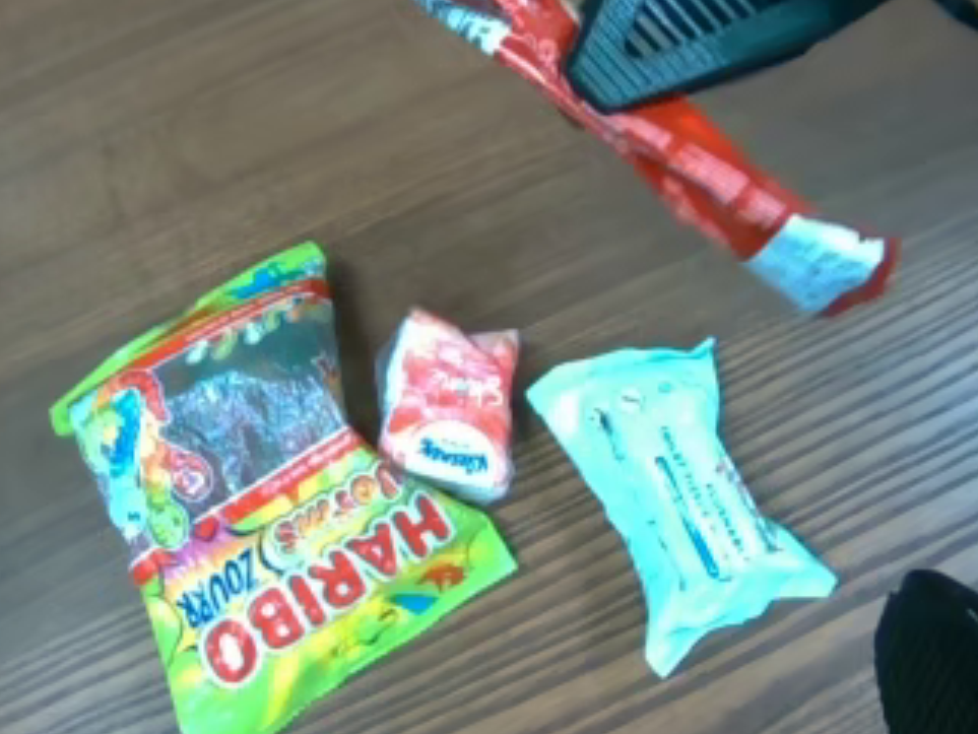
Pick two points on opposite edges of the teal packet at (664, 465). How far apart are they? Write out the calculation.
Real size ≈ 11.6 cm
Edges: (609, 355), (743, 622)
Size in the image = √((743 - 609)² + (622 - 355)²) = 299 px
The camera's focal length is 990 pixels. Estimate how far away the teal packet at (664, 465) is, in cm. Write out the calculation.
Depth = focal length · real size / size in the image = 990 · 11.6 / 299 = 38.4 cm
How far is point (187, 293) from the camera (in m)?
0.47
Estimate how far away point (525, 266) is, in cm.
46.8
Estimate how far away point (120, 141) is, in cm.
50.5
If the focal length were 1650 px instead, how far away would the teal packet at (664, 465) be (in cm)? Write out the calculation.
Depth = focal length · real size / size in the image = 1650 · 11.6 / 299 = 64.0 cm
